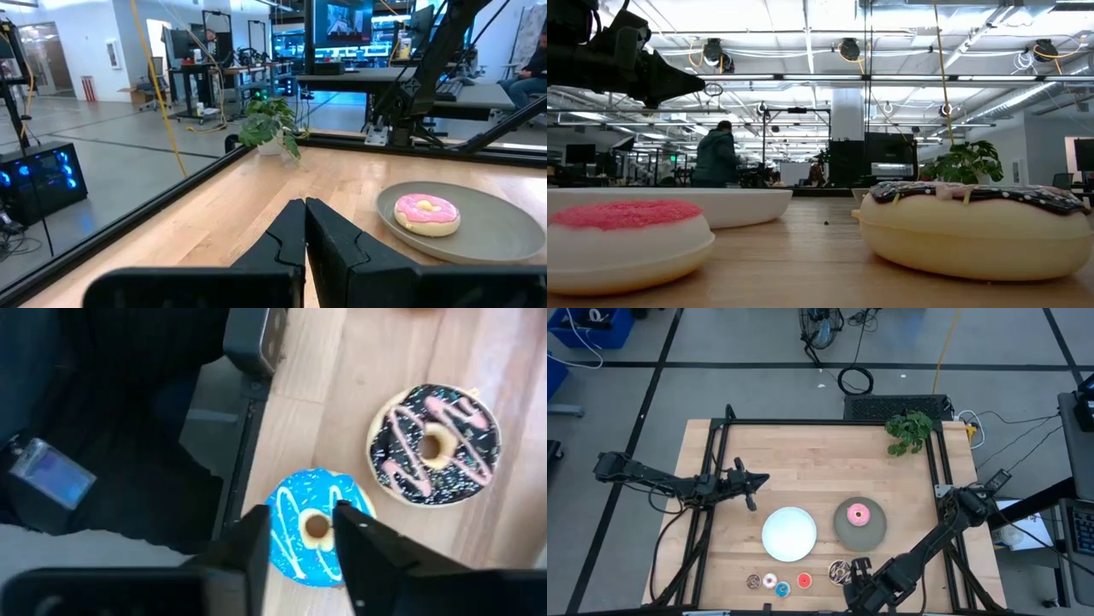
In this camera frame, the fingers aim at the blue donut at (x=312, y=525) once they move down.
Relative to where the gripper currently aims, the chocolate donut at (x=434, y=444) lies 99 mm to the right and 1 mm up.
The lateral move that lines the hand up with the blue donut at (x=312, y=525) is 16 mm to the right.
